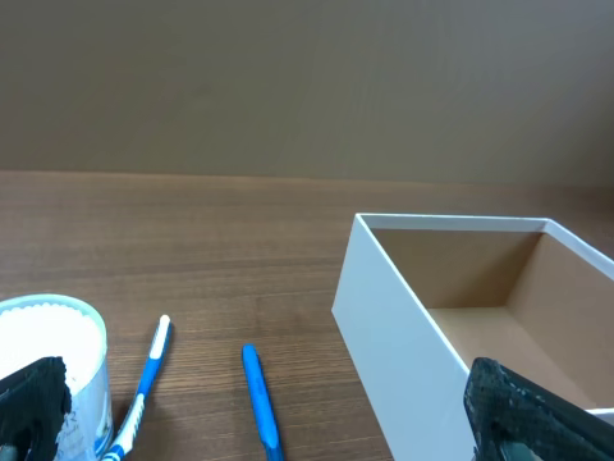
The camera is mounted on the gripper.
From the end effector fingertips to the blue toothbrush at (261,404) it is 20 centimetres.
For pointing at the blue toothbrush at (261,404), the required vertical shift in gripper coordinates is down.
